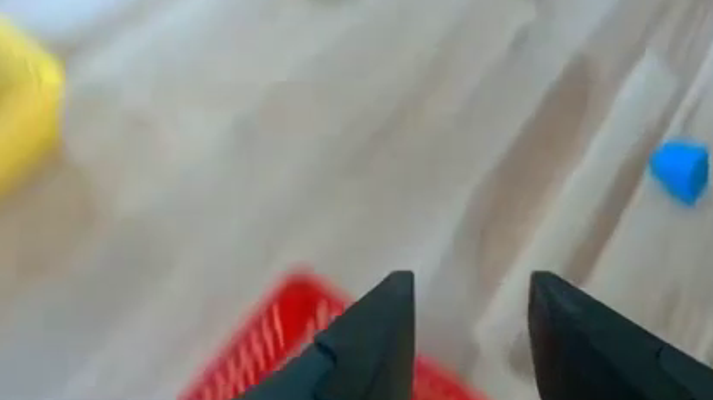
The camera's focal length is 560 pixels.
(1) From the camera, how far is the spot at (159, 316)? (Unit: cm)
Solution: 29.1 centimeters
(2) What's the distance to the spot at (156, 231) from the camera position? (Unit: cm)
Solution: 30.8 centimeters
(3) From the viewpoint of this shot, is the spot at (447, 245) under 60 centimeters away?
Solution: yes
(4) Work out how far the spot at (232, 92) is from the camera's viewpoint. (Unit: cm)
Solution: 34.7 centimeters
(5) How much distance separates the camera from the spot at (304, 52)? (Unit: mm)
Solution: 367 millimeters
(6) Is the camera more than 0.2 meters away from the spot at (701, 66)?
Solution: yes
